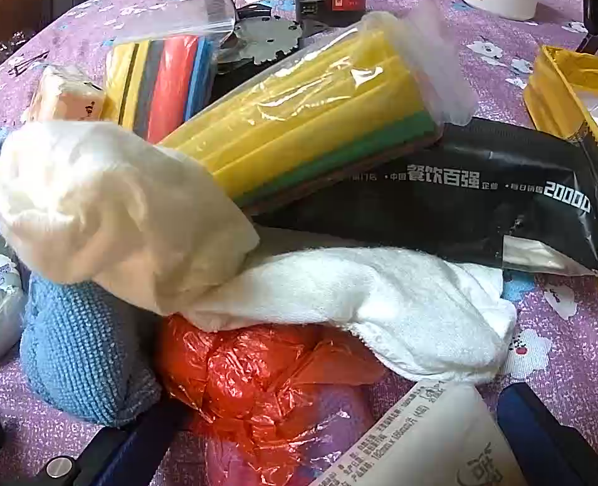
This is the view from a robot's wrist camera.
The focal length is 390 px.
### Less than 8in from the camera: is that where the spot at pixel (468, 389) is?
yes

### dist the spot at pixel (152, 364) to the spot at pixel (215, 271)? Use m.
0.031

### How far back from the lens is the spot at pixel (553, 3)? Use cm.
33.7

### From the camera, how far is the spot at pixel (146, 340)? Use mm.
92

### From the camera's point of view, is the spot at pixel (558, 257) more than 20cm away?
no

